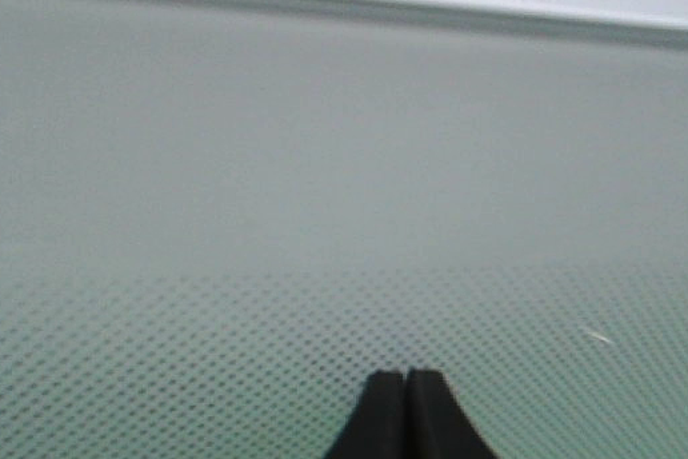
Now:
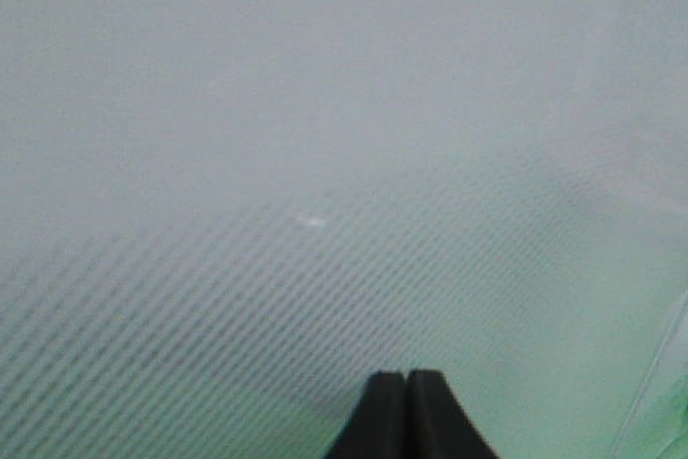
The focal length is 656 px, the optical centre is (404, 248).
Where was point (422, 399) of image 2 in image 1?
on the gripper
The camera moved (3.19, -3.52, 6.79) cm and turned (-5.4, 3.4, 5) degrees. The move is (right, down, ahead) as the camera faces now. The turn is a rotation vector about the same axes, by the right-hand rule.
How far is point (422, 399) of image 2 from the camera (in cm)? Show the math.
Same point in image 1: it moves with the camera, so can't triangulate
Depth by eye ~ 10.3 cm
